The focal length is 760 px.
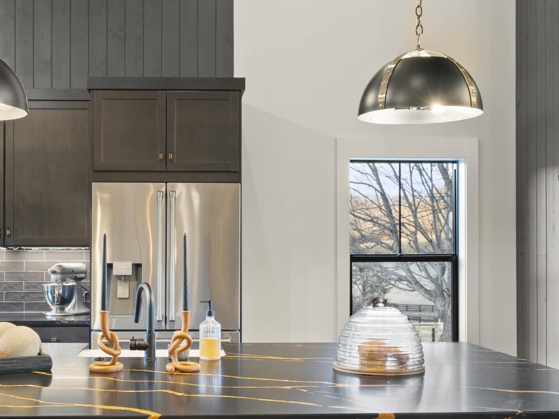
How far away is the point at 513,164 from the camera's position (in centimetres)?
541

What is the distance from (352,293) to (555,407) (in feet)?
10.6

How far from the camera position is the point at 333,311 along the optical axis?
5.20 metres

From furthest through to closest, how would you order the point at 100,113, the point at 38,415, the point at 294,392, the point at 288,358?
the point at 100,113, the point at 288,358, the point at 294,392, the point at 38,415

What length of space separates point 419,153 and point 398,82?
2.62 m

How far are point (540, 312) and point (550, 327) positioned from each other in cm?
14

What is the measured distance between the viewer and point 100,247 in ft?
15.0

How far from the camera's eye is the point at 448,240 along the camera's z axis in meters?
5.43

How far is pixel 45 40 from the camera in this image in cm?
519

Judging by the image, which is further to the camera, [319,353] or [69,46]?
[69,46]

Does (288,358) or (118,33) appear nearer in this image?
(288,358)

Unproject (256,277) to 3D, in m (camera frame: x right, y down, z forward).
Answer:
(-0.17, 0.47, 5.19)

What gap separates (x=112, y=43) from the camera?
5.23 metres

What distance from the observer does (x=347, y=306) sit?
5203 millimetres

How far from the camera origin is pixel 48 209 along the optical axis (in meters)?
4.94

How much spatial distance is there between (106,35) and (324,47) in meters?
1.50

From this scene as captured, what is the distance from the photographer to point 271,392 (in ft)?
7.28

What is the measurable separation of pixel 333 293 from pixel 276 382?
2863mm

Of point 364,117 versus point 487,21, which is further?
point 487,21

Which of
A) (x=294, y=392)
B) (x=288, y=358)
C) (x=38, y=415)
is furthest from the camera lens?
(x=288, y=358)

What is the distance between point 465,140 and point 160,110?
2.08m

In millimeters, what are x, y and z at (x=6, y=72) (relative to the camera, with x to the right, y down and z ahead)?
(-900, -449, 2456)

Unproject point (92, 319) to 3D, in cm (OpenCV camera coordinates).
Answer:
(-119, 70, 472)
